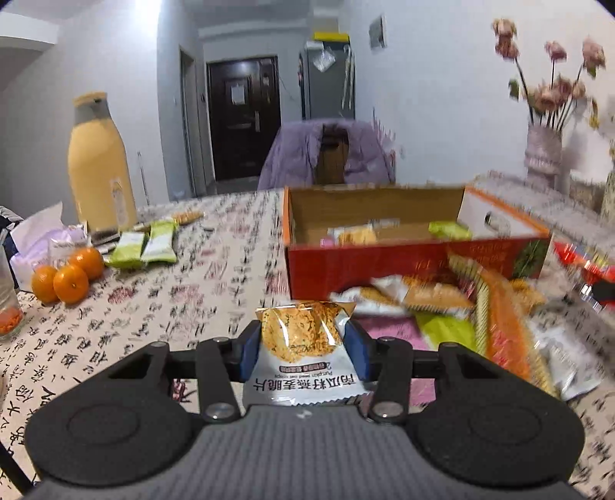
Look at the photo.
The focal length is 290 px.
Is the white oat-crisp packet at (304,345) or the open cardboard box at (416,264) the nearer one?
The white oat-crisp packet
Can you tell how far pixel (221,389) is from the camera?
6.8 cm
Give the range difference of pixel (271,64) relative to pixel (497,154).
294.3 cm
